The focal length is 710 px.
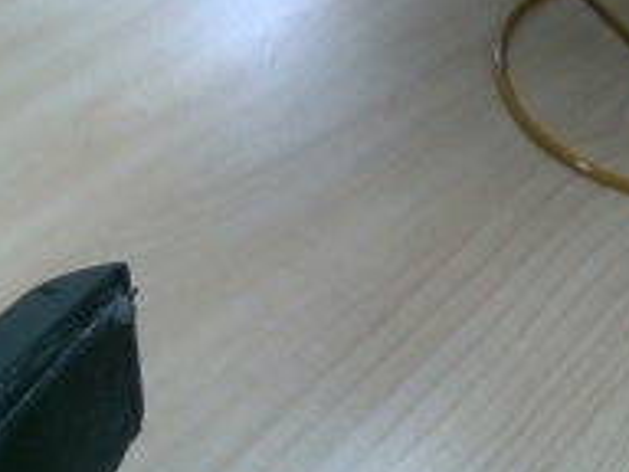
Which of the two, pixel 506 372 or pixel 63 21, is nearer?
pixel 506 372

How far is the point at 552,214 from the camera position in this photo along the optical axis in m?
0.278

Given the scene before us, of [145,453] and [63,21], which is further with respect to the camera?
[63,21]

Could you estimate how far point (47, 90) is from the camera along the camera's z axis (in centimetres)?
34.0

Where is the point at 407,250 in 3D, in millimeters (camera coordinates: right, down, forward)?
(37, 6, 273)

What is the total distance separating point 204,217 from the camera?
0.949 ft

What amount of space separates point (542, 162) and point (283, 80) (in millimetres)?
125

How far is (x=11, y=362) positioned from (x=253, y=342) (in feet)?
0.611

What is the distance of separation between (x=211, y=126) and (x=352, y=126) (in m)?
0.062

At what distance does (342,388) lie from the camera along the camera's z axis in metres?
0.242

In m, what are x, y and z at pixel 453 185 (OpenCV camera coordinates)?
(0.058, -0.021, 0.291)

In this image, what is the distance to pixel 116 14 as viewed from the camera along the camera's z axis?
37.1 cm

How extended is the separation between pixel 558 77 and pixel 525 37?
0.031 metres

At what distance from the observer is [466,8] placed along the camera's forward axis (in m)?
0.359

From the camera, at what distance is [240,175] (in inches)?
11.87

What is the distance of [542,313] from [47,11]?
290 millimetres

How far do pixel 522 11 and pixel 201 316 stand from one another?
0.731 ft

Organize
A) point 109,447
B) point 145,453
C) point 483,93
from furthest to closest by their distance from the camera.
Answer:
point 483,93, point 145,453, point 109,447

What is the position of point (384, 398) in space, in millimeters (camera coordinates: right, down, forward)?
(24, 55, 238)

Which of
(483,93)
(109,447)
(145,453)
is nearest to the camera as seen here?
(109,447)

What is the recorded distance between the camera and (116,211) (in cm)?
29.4

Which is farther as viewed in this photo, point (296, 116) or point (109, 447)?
point (296, 116)

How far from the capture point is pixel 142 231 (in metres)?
0.287
